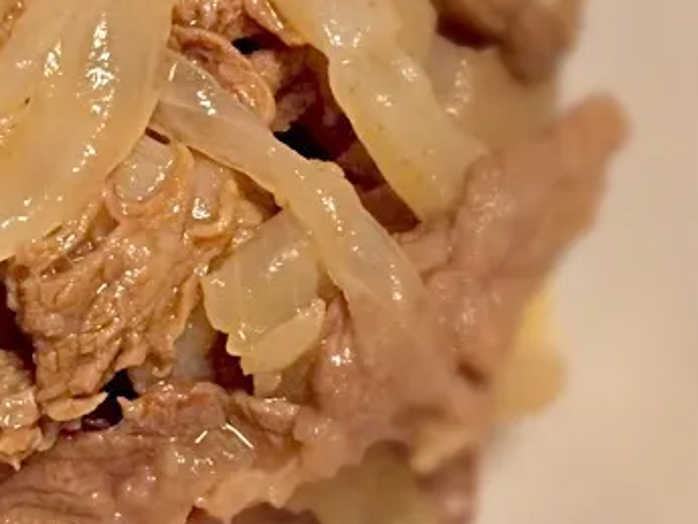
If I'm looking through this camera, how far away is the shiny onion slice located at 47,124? 26.8cm
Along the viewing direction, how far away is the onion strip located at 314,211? 28.0cm
